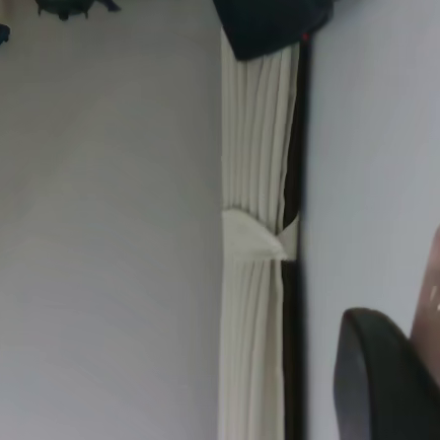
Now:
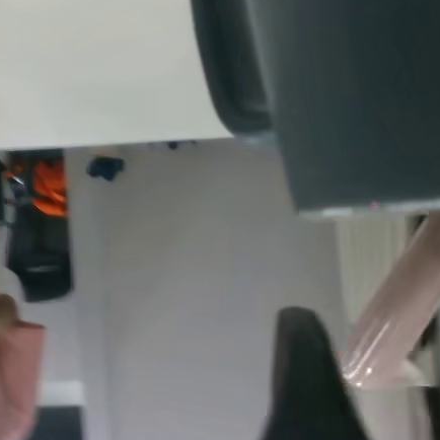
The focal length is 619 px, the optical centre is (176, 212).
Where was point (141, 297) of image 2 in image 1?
[19, 177]
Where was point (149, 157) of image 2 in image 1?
[38, 31]
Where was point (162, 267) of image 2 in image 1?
[44, 148]
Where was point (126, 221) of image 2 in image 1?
[8, 97]
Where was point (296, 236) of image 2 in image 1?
[181, 128]
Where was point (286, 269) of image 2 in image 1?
[169, 159]
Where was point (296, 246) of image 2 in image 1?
[180, 138]
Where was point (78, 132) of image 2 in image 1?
out of view
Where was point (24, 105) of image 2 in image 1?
out of view
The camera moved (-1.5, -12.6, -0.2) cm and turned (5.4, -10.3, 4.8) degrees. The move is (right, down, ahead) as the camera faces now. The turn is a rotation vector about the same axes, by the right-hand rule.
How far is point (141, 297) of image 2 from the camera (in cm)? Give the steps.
Match in image 1: (19, 177)
Lens distortion: small
Corrected for the turn = (19, 177) rotated by (-5.4, 10.3, -4.8) degrees = (134, 244)
Shift in y = 244 - 297 = -53 px
Pixels from centre = 244 - 212 = 32 px
Depth = (focal length × move down - pixels from centre × move ahead) / shift = (619 × (-12.6) - 32 × (-0.2)) / (-53) = (-7799.4 - (-6.4)) / (-53) = -7793 / (-53) = 147.0 cm
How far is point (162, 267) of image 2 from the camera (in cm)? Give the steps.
Match in image 1: (44, 148)
Lens distortion: small
Corrected for the turn = (44, 148) rotated by (-5.4, 10.3, -4.8) degrees = (155, 214)
Shift in y = 214 - 267 = -53 px
Pixels from centre = 214 - 212 = 2 px
Depth = (focal length × move down - pixels from centre × move ahead) / shift = (619 × (-12.6) - 2 × (-0.2)) / (-53) = (-7799.4 - (-0.4)) / (-53) = -7799 / (-53) = 147.2 cm
